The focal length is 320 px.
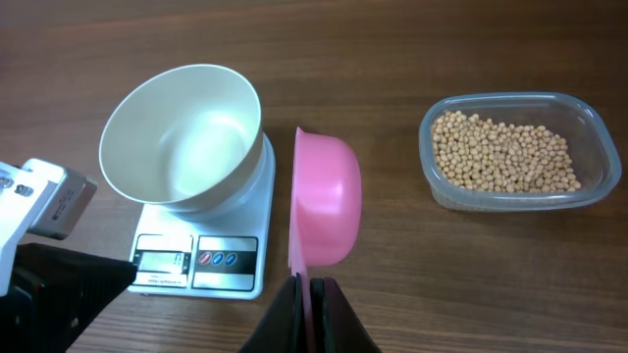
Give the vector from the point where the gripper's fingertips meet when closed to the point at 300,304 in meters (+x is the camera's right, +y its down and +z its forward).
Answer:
(-0.002, -0.004, -0.018)

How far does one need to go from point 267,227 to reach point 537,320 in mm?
271

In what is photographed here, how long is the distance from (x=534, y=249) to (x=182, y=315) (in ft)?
1.199

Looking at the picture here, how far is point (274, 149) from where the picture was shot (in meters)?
0.413

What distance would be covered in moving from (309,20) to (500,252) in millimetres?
438

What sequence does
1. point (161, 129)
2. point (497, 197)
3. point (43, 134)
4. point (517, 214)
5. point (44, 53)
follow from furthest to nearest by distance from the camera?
point (44, 53)
point (43, 134)
point (161, 129)
point (517, 214)
point (497, 197)

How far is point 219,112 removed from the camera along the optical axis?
38.2 cm

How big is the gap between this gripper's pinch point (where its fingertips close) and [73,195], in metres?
0.179

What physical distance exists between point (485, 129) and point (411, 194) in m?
0.101

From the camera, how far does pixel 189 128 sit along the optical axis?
0.385 metres

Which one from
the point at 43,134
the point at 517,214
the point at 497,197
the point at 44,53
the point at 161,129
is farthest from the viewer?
the point at 44,53

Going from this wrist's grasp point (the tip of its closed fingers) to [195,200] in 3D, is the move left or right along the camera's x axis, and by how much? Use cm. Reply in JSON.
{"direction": "left", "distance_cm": 10.4}

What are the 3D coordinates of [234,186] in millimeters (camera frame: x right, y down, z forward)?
(-73, 11, 305)

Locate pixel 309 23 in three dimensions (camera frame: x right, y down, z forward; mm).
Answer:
(-2, -251, 520)

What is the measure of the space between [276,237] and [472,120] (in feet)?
0.798

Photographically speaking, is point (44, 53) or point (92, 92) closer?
point (92, 92)

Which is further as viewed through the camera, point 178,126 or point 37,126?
point 37,126

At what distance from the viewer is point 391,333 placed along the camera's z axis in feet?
0.978

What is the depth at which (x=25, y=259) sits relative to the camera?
19.8cm

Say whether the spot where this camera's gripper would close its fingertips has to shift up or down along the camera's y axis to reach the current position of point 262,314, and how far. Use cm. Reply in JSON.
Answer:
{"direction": "down", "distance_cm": 10.6}

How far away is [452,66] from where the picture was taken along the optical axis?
437 millimetres

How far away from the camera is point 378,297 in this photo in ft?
1.030

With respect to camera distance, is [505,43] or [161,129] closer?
[161,129]

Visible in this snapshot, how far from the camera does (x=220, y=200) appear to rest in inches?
12.17

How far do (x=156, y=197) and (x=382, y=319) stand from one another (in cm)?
26.3

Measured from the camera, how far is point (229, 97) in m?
0.364

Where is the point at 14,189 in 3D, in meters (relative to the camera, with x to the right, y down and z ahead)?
(-0.170, 0.008, 0.180)
